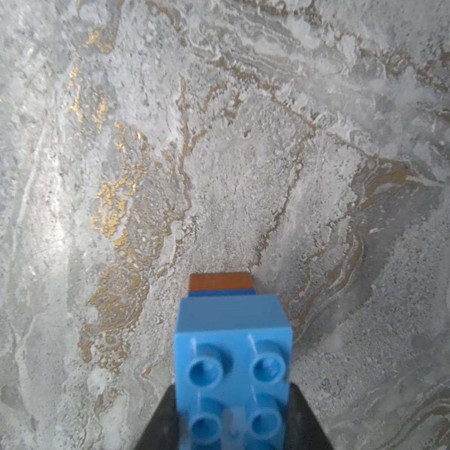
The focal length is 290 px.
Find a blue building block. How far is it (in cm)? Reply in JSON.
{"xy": [232, 338], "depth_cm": 7.8}
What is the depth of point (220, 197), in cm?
13.7
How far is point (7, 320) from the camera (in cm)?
14.3
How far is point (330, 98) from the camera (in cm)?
12.9
